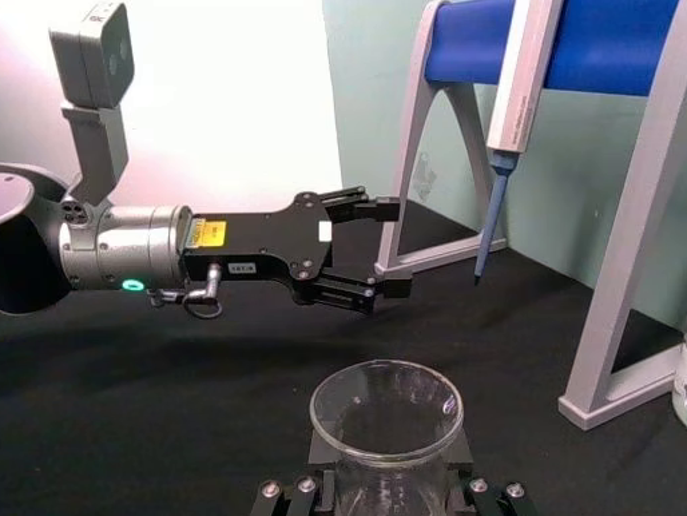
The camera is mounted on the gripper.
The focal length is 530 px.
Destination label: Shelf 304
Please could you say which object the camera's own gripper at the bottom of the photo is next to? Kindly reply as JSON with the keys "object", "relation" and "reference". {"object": "clear glass container", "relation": "next to", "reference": "gripper at the bottom"}
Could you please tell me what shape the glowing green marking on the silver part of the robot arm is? An oval ring
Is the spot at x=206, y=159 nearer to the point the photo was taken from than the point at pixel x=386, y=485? no
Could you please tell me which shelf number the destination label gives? Shelf 304
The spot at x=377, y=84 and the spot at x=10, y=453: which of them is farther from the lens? the spot at x=377, y=84
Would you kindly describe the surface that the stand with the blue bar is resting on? A black tabletop surface
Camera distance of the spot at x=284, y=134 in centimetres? 106.1 centimetres
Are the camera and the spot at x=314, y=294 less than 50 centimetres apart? yes
